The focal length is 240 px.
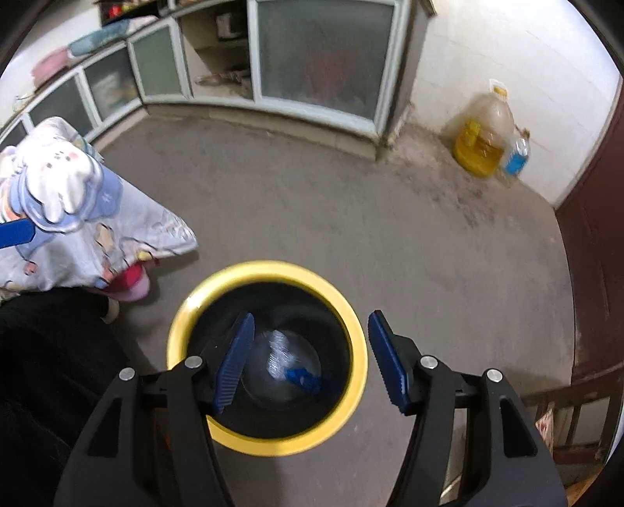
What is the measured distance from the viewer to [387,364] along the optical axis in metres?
0.087

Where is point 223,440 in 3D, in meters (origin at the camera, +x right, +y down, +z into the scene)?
(-0.112, 0.238, 0.219)

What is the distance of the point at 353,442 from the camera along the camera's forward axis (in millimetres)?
429

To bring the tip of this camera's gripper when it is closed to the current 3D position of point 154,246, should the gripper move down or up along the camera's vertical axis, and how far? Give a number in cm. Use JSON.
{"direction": "up", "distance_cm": 5.1}

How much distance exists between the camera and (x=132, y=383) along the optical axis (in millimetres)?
55

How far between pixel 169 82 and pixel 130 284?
1.373 metres

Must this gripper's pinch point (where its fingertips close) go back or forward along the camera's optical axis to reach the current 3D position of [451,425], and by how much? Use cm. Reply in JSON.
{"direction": "back", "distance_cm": 8.4}

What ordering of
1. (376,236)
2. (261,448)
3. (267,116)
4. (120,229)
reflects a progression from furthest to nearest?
(267,116) > (376,236) > (120,229) > (261,448)

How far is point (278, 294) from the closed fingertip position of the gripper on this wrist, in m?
0.283

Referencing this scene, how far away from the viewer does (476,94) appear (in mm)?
834

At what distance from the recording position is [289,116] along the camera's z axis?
3.102 ft

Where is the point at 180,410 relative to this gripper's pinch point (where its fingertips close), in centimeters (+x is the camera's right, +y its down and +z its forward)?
(-4.0, 1.0, -7.7)

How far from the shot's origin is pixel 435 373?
0.225ft

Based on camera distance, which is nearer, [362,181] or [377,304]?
[377,304]

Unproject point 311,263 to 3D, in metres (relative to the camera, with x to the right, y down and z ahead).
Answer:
(-0.003, 0.029, 0.676)

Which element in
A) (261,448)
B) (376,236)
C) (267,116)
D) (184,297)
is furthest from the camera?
(267,116)

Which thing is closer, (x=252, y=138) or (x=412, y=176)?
(x=412, y=176)

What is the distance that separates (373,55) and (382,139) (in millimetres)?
339

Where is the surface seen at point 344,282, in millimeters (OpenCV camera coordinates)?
(88, 81, 648)

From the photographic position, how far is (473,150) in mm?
905

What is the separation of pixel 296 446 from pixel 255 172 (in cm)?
87.8

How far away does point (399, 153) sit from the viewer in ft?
3.285

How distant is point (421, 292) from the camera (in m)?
0.638

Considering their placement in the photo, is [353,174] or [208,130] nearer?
[353,174]

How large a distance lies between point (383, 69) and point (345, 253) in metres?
0.651

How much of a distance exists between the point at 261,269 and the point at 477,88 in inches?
54.09

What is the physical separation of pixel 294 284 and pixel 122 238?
0.338 m
